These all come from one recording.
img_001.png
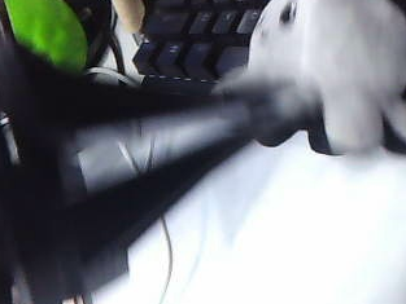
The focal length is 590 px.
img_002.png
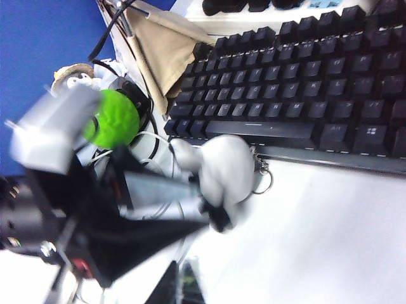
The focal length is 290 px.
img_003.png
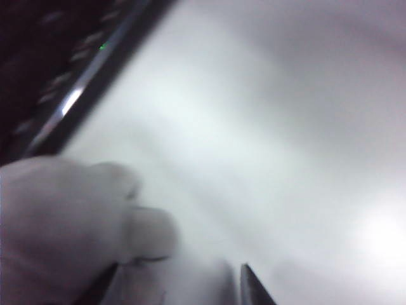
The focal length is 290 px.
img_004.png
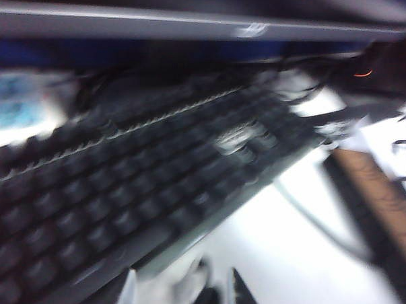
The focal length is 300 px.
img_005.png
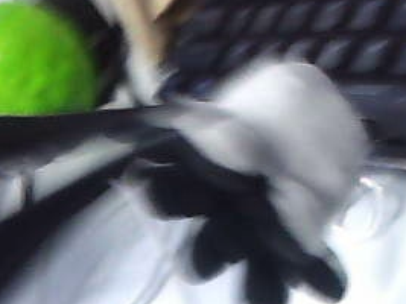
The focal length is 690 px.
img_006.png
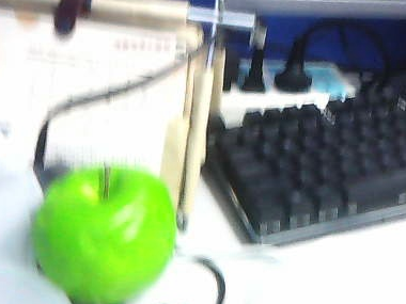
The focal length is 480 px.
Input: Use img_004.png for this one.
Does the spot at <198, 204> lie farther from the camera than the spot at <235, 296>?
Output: Yep
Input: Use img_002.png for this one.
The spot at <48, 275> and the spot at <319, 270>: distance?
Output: ~36.4 cm
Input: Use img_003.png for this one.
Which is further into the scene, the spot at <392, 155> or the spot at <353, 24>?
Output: The spot at <353, 24> is further away.
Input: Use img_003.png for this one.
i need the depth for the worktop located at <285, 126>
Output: It's roughly 13.0 cm from the lens.
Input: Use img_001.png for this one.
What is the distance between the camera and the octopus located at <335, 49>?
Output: 18.9 cm from the camera.
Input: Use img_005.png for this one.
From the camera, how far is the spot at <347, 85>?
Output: 26.1 cm, roughly.
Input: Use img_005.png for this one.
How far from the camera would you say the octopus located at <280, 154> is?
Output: Roughly 18.1 cm.
